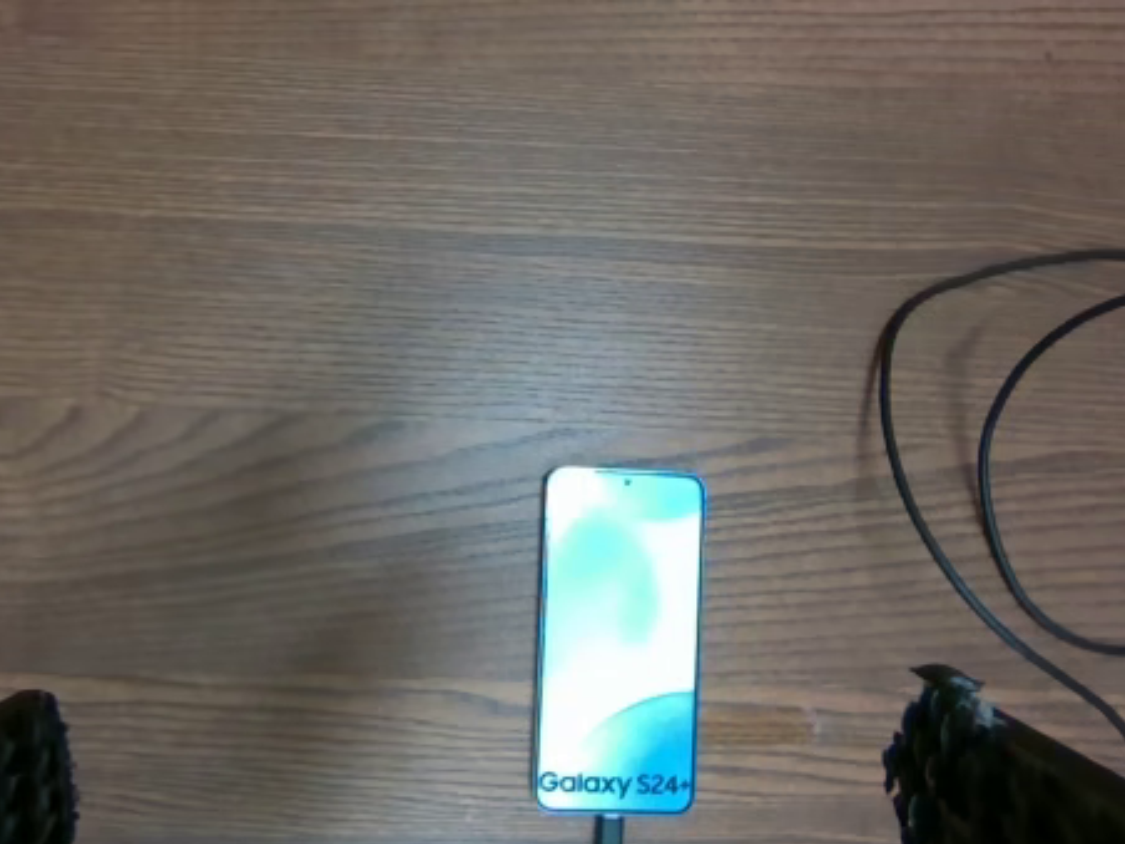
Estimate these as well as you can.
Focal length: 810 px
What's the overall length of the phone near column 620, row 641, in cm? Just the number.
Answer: 15.7
